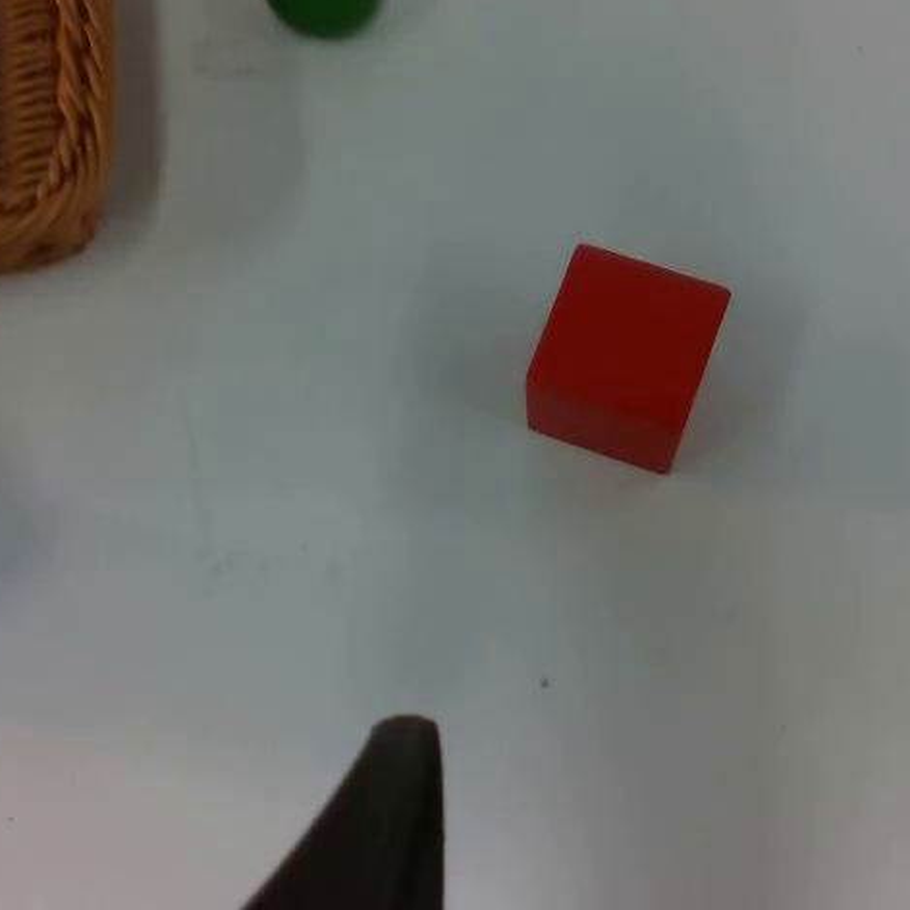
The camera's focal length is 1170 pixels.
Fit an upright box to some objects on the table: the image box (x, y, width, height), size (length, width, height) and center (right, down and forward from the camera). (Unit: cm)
red cube: [526, 245, 205, 227], [4.9, 4.8, 4.9], [5.2, -2.6, 36.7] cm

